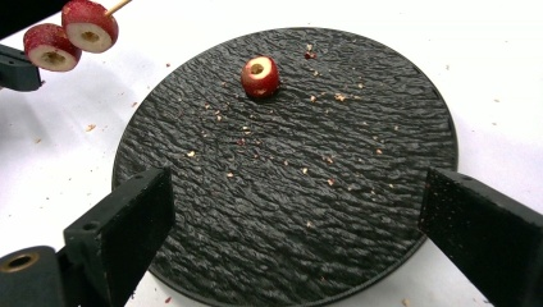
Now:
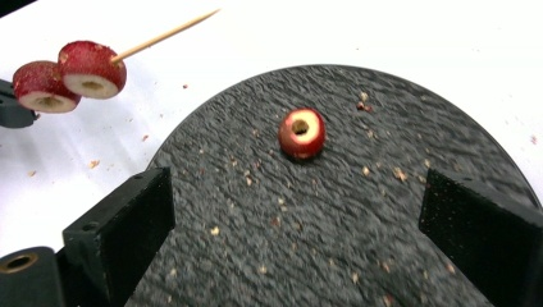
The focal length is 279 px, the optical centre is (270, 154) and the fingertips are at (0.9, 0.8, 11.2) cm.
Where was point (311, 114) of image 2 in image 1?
[265, 58]
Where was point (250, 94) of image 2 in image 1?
[218, 56]
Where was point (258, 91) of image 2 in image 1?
[225, 54]
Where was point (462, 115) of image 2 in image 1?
[385, 48]
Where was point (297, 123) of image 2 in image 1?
[254, 66]
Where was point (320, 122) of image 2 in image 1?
[272, 63]
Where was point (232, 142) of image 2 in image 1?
[205, 92]
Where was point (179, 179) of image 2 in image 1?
[162, 121]
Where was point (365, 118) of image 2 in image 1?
[311, 63]
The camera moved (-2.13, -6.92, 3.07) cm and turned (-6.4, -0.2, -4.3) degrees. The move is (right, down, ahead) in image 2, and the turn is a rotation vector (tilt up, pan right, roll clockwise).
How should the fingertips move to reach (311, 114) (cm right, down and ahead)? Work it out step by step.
Same point in image 1: (265, 58)
Lens distortion: small
With the camera's turn undone = (265, 58) rotated by (6.4, 0.2, 4.3) degrees = (275, 22)
Disparity in y = 22 - 114 = -92 px
Pixels from centre = 22 - 154 = -132 px
Depth = (focal length * move down - pixels from centre * move ahead) / disparity = (279 * (-6.92) - (-132) * 3.07) / (-92) = (-1930.68 - (-405.24)) / (-92) = -1525.44 / (-92) = 16.6 cm
Right of the camera = (x - centre x) * depth / focal length = (311 - 270) * 16.6 / 279 = 2.4 cm
Down from the camera = (y - centre y) * depth / focal length = (114 - 154) * 16.6 / 279 = -2.4 cm
Offset = (right, down, depth) - fingertips = (2.4, -2.4, 16.6) - (0.9, 0.8, 11.2) = (1.5, -3.2, 5.4) cm
Would closing now pinch that exact spot? no
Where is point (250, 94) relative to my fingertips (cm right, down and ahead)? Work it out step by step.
Same point in image 1: (218, 56)
Lens distortion: small
With the camera's turn undone = (218, 56) rotated by (6.4, 0.2, 4.3) degrees = (226, 16)
Disparity in y = 16 - 94 = -78 px
Pixels from centre = 16 - 154 = -138 px
Depth = (focal length * move down - pixels from centre * move ahead) / disparity = (279 * (-6.92) - (-138) * 3.07) / (-78) = (-1930.68 - (-423.66)) / (-78) = -1507.02 / (-78) = 19.3 cm
Right of the camera = (x - centre x) * depth / focal length = (250 - 270) * 19.3 / 279 = -1.4 cm
Down from the camera = (y - centre y) * depth / focal length = (94 - 154) * 19.3 / 279 = -4.2 cm
Offset = (right, down, depth) - fingertips = (-1.4, -4.2, 19.3) - (0.9, 0.8, 11.2) = (-2.3, -5.0, 8.1) cm
Would closing now pinch that exact spot? no
